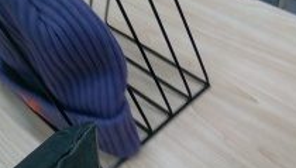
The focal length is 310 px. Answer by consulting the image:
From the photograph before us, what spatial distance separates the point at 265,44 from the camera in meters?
0.40

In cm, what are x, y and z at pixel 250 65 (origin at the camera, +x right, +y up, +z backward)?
(12.9, 2.4, -37.6)

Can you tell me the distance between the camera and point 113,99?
255 mm

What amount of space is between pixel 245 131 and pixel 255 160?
0.113ft

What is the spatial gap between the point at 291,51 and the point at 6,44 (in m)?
0.32

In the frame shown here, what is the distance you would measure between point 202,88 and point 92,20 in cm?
16.9

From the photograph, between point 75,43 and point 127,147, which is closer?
point 75,43

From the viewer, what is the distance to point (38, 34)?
228 millimetres

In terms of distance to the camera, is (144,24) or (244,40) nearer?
(244,40)

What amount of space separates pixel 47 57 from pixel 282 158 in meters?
0.23

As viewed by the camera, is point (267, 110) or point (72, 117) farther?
point (267, 110)

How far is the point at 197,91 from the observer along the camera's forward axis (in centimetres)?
35.1

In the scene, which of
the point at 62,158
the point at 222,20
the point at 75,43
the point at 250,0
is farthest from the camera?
the point at 250,0

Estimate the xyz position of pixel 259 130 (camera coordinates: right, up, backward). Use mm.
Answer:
(118, -48, -306)

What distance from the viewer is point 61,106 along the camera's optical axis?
0.900 feet

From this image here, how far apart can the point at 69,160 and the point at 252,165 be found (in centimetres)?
24.2

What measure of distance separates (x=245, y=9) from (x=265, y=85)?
0.16 metres

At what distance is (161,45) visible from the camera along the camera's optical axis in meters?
0.42

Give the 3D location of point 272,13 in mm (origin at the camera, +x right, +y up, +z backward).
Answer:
(188, 107, -450)

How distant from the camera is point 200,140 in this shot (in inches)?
12.10

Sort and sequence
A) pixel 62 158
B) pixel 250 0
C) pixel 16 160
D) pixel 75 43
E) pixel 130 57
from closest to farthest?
pixel 62 158
pixel 75 43
pixel 16 160
pixel 130 57
pixel 250 0

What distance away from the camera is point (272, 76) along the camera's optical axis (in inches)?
14.12

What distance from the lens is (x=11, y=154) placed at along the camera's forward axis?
32.3cm
